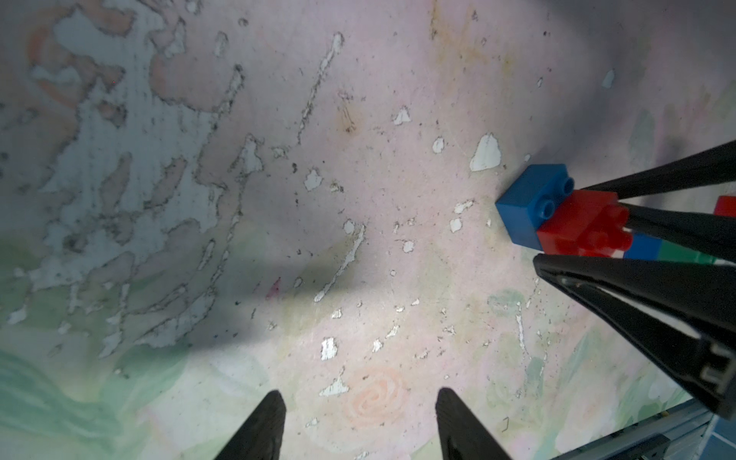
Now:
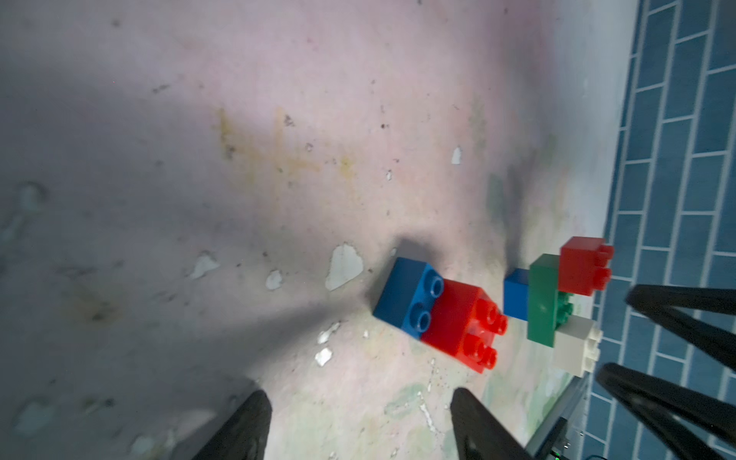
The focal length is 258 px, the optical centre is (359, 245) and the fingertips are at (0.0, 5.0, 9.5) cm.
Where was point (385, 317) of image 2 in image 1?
[506, 213]
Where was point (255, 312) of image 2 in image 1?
[422, 165]
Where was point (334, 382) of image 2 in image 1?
[458, 250]
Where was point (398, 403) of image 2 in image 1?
[499, 300]
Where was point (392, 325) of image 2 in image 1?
[509, 227]
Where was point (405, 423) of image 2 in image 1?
[500, 323]
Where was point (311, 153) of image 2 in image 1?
[484, 46]
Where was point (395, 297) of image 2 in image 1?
[519, 195]
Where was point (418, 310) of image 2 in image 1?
[544, 200]
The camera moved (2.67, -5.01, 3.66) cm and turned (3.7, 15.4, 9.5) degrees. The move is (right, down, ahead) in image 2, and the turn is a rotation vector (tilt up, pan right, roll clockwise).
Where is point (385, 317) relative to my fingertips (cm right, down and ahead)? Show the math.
Match in image 1: (506, 213)
Lens distortion: small
With the camera's turn undone = (506, 213) rotated by (-3.7, -15.4, -9.5) degrees = (419, 216)
Disparity in y = 216 - 317 = -101 px
Pixels from centre = 216 - 245 = -29 px
Depth = (focal length * move down - pixels from centre * move ahead) / disparity = (258 * (-5.01) - (-29) * 3.66) / (-101) = (-1292.58 - (-106.14)) / (-101) = -1186.44 / (-101) = 11.7 cm
Right of the camera: about 1.2 cm
Down from the camera: about 3.1 cm
From the fingertips = (right, down, depth) - fingertips = (1.2, 3.1, 11.7) - (0.0, 5.0, 9.5) = (1.2, -1.9, 2.2) cm
Between the fingers? no
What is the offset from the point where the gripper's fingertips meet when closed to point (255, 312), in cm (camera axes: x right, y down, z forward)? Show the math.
Match in image 1: (422, 165)
Lens distortion: small, but non-square pixels can throw off triangulation
Depth: about 8.9 cm
Right of the camera: about -3.6 cm
Down from the camera: about 2.1 cm
From the fingertips = (right, down, depth) - fingertips = (-3.6, 2.1, 8.9) - (0.0, 5.0, 9.5) = (-3.6, -2.9, -0.6) cm
Between the fingers? no
